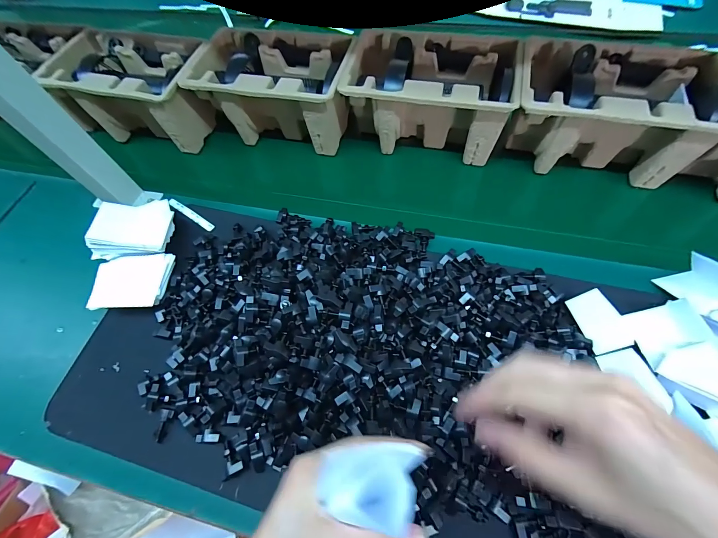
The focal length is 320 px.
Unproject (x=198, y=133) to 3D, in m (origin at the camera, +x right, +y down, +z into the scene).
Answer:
(-0.260, -0.221, 0.519)

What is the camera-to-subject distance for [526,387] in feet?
0.58

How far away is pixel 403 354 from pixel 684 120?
15.27 inches

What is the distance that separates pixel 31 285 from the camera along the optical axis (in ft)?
1.41

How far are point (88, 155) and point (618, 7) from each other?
0.93 metres

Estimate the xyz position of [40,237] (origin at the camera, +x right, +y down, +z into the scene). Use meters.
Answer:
(-0.462, -0.045, 0.464)

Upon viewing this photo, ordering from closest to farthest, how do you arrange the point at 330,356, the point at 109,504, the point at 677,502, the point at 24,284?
the point at 677,502, the point at 330,356, the point at 24,284, the point at 109,504

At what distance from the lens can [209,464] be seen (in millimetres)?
304

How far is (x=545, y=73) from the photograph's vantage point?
0.43m

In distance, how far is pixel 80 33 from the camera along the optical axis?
19.86 inches

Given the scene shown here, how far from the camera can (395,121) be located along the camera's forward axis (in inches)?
17.32

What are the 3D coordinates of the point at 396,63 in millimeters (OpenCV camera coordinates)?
(49, -269, 419)

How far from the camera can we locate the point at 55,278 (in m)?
0.43

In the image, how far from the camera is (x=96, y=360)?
14.42 inches

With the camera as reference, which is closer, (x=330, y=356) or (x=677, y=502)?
(x=677, y=502)

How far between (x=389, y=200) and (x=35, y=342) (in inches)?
20.45

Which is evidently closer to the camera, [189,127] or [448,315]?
[448,315]

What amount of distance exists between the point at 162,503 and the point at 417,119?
538 mm

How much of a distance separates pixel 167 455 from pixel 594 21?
0.94 meters

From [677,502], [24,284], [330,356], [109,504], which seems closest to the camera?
[677,502]

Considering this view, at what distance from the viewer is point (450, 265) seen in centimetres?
37.8

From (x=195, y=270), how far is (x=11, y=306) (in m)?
0.26
